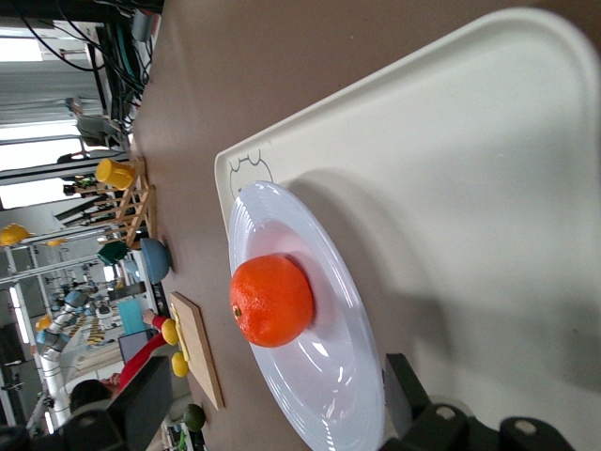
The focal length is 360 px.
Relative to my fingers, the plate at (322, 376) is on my right.
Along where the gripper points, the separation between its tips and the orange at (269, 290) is 11.7 cm.
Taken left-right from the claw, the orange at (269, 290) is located 1.3 cm to the left.
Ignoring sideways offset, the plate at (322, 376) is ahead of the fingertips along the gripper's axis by 15.0 cm.
